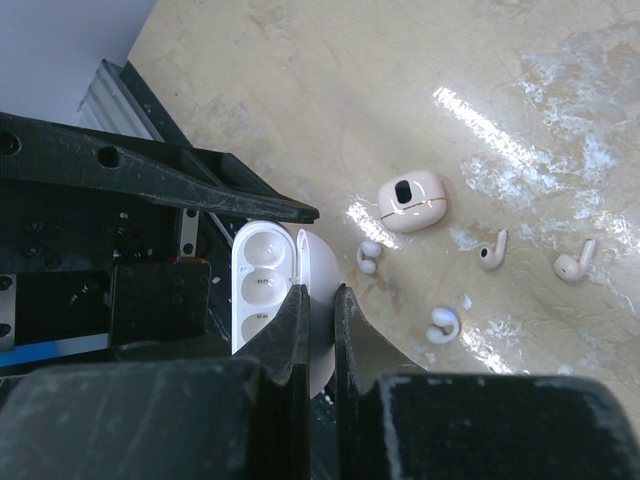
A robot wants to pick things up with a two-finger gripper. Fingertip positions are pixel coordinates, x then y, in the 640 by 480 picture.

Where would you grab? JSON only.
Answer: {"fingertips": [[435, 345], [456, 289]]}

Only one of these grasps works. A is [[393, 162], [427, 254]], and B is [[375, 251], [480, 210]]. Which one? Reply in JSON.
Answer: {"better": "A", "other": "slips"}

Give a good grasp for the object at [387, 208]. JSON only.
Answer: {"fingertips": [[375, 220], [460, 187]]}

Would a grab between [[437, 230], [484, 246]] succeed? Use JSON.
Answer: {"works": false, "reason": "finger_hits_object"}

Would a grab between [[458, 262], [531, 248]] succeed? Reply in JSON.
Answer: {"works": true}

